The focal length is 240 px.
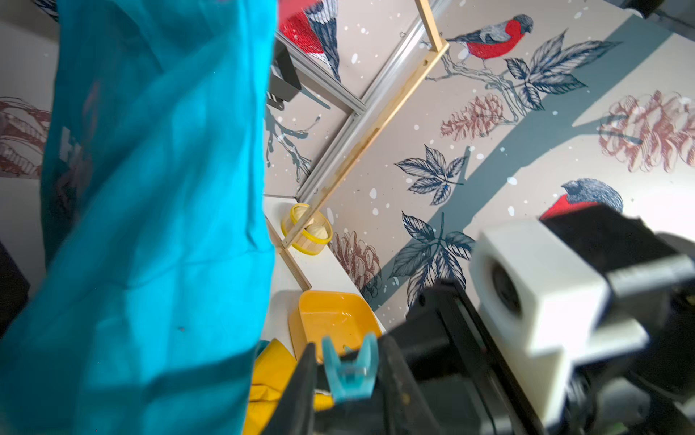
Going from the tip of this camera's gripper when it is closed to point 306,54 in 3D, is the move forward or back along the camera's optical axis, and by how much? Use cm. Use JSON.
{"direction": "forward", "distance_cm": 49.7}

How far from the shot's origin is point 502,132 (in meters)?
0.672

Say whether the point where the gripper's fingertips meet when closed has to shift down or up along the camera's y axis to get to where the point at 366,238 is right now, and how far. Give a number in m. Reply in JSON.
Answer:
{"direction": "down", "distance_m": 0.037}

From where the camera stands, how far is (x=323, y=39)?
25.27 inches

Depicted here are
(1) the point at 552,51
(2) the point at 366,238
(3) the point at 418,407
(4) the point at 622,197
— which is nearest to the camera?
(3) the point at 418,407

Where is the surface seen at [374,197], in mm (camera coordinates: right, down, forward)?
(102, -53, 876)

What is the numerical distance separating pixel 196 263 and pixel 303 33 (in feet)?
2.234

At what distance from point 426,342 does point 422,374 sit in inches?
0.61

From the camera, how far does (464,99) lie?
722mm

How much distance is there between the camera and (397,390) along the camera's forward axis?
7.1 cm

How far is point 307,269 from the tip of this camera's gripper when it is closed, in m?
0.651

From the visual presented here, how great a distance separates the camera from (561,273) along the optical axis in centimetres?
7.0

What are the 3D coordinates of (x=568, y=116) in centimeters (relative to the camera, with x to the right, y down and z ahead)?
(54.8, -22.1, 59.9)

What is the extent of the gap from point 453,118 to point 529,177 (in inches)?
10.16

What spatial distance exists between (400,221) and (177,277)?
787mm

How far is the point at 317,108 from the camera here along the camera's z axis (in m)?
0.805

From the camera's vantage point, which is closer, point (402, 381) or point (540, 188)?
point (402, 381)

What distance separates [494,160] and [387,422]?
2.475ft

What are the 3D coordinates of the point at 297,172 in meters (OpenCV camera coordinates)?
(-0.193, -0.148, 0.968)

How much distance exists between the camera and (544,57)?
2.042 feet

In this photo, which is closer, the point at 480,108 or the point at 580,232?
the point at 580,232

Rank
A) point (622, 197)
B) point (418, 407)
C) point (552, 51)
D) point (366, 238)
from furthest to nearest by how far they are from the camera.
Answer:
point (366, 238)
point (552, 51)
point (622, 197)
point (418, 407)

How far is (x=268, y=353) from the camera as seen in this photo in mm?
354

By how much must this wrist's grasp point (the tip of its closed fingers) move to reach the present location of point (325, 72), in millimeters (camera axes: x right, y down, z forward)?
(-56, -404, 563)

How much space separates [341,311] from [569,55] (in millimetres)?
839

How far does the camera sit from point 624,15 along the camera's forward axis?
0.546m
